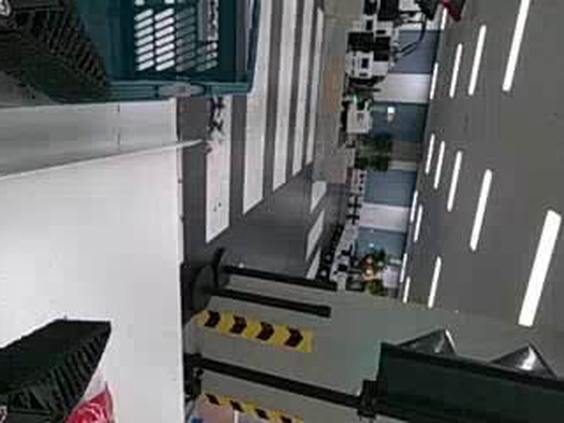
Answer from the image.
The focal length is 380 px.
front-most of the spot at pixel (494, 41), the spot at pixel (152, 372): the spot at pixel (152, 372)
shallower of the spot at pixel (302, 402) and the spot at pixel (467, 147): the spot at pixel (302, 402)
which farther the spot at pixel (476, 219) or the spot at pixel (446, 124): the spot at pixel (446, 124)
range to the spot at pixel (432, 254): 9.37 meters
the spot at pixel (494, 41) to the spot at pixel (467, 147) straight line: 1.86 meters
3D distance between the spot at pixel (302, 402) and the spot at pixel (152, 372): 2.20 meters
